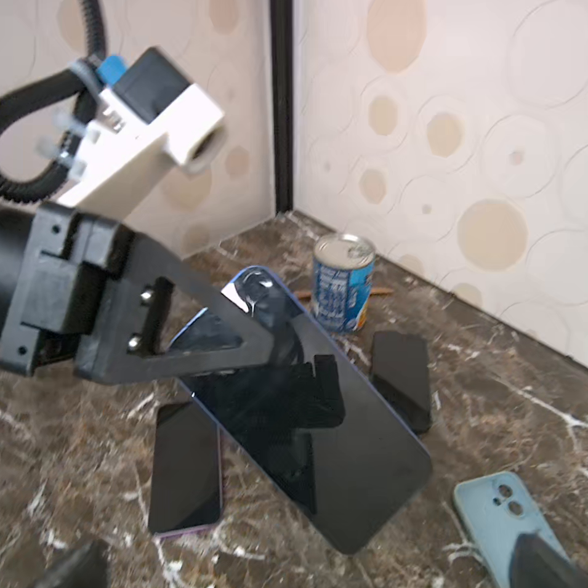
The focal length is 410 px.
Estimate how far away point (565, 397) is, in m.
0.530
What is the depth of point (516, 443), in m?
0.480
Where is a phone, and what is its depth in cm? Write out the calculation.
Location: (187, 451)
Opposite edges: (185, 402), (185, 532)
Apparent size = 532 − 402 = 130 px
Physical size ≈ 14.0 cm
Distance = focal length × physical size ÷ apparent size = 410 × 14.0 ÷ 130 = 44.2 cm
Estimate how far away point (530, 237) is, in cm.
58.9
